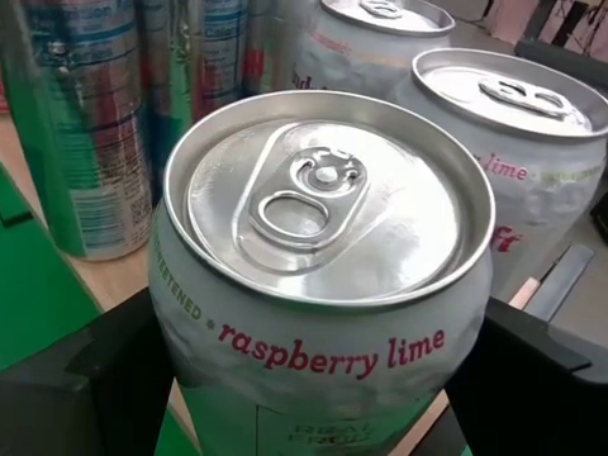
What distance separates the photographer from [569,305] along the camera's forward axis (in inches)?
65.89

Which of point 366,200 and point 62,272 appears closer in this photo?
point 366,200

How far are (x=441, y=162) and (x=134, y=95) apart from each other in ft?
0.431

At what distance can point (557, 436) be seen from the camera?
67 mm

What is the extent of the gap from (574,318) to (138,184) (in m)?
1.847

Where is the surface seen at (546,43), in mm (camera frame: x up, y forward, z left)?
(988, 2279, -1295)

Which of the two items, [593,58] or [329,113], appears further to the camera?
[593,58]

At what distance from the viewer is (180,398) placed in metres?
0.161

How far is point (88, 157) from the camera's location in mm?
159

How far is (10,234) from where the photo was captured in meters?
0.382

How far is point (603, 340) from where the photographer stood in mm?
1569

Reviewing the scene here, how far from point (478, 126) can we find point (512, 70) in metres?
0.037

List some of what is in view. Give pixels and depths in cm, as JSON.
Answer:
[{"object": "raspberry lime can", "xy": [326, 272], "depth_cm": 6.4}]

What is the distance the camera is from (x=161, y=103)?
18.1cm

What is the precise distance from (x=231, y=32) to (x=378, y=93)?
7.1cm

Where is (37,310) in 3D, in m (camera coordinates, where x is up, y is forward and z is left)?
(-0.070, 0.330, 0.226)

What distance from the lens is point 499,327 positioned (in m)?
0.079

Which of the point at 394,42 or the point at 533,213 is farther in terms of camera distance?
the point at 394,42
